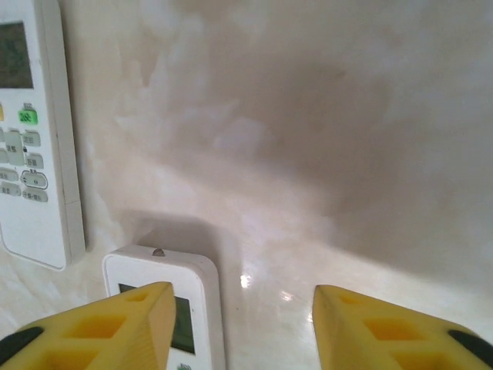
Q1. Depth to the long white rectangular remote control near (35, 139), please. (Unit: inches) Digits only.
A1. 5.4

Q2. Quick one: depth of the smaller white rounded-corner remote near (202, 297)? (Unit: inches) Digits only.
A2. 4.7

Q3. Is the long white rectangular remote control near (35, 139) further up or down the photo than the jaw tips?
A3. up

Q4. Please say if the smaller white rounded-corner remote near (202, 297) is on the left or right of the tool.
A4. left

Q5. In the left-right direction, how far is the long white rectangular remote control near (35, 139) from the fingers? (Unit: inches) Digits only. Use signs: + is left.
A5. 3.8

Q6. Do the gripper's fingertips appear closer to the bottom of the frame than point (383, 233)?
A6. yes

